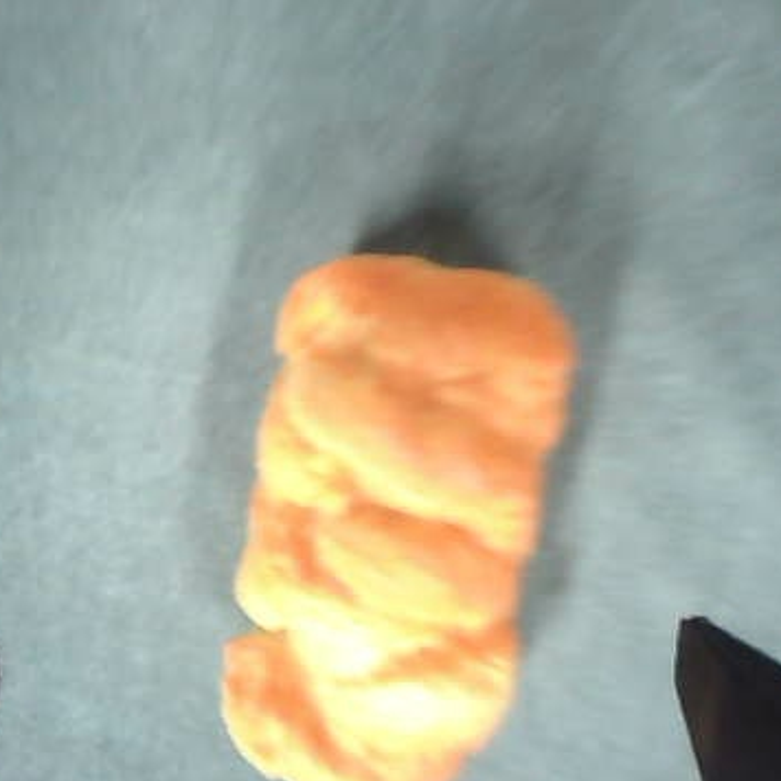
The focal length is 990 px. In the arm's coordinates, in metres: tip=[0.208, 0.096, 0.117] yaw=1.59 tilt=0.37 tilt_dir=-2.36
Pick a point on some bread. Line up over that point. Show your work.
Bread: at (395, 529)
Going straight down, the gripper lands at: (428, 542)
Error right in the picture ≈ -0.006 m
Error up in the picture ≈ 0.002 m
Picture right, in the arm's axes = (cos(yaw), sin(yaw)) = (cos(1.59), sin(1.59)) = (-0.019, 1.000)
Picture up, in the arm's axes = (-sin(yaw), cos(yaw)) = (-1.000, -0.019)
Move = error right × picture right + error up × picture up = -0.006 × (-0.019, 1.000) + 0.002 × (-1.000, -0.019) = (-0.002, -0.006) m
Target = tip + move = (0.208, 0.096) + (-0.002, -0.006) = (0.206, 0.090) m
Distance to move = √((-0.002)² + (-0.006)²) = 0.006 m
Lined up before the move (within 0.02 m)? 0.006 < 0.02, so yes
